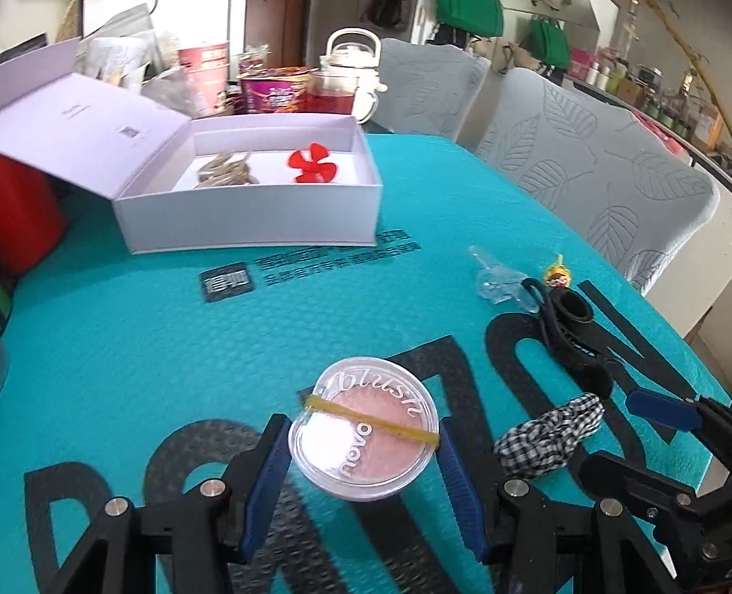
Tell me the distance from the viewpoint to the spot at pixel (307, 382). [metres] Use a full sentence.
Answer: Relative to the camera, the spot at pixel (307, 382) sits at a depth of 0.186 m.
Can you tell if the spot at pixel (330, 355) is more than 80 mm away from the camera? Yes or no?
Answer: yes
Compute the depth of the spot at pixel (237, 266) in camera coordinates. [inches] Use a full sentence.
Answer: The estimated depth of the spot at pixel (237, 266) from the camera is 9.9 in.
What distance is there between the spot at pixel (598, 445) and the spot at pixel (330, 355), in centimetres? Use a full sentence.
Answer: The Euclidean distance from the spot at pixel (598, 445) to the spot at pixel (330, 355) measures 19.1 cm.
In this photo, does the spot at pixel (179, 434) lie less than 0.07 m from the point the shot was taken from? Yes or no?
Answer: no
